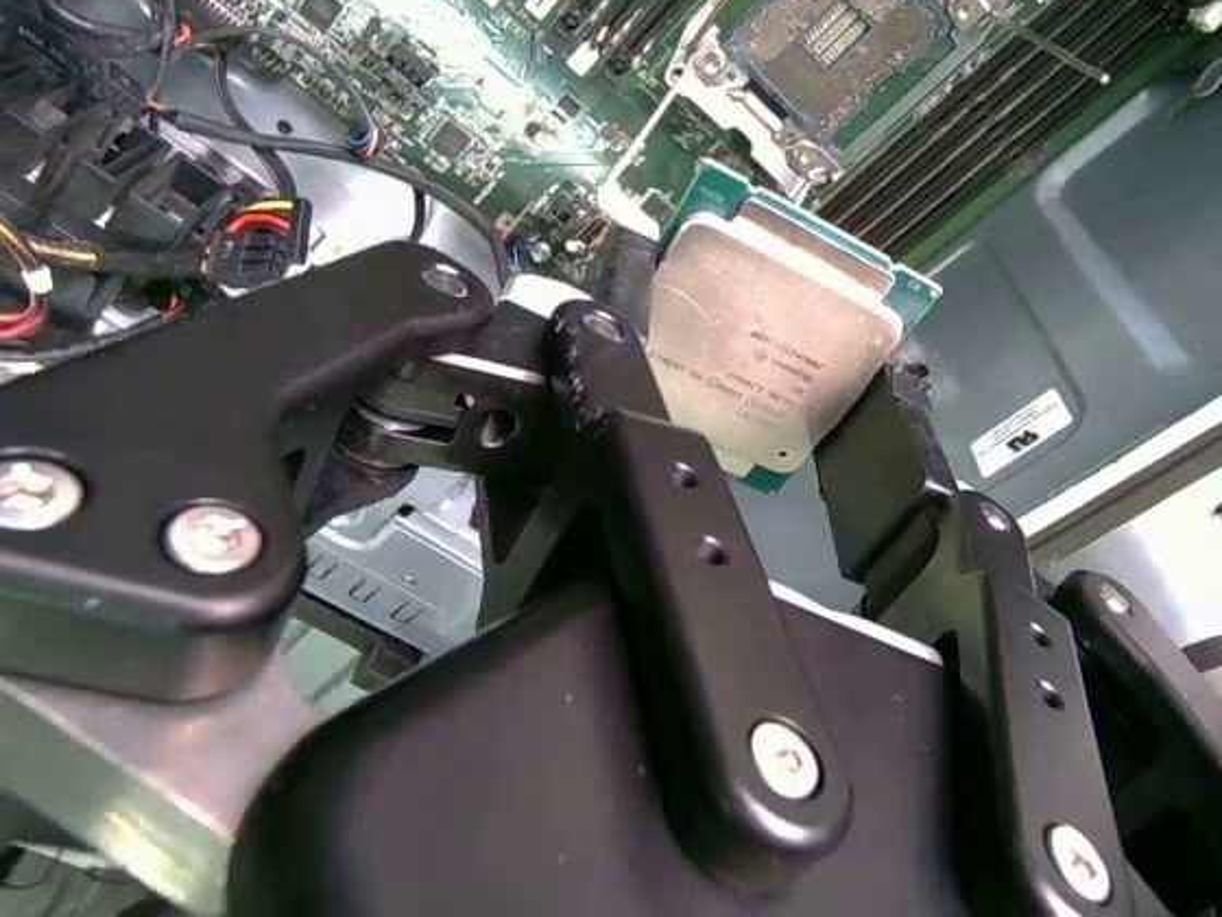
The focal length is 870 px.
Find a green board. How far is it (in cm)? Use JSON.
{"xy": [396, 3], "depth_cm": 28.6}
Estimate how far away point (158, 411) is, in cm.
7.0
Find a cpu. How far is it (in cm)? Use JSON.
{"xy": [775, 341], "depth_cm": 14.5}
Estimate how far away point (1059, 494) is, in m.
0.212
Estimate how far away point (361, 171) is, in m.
0.334
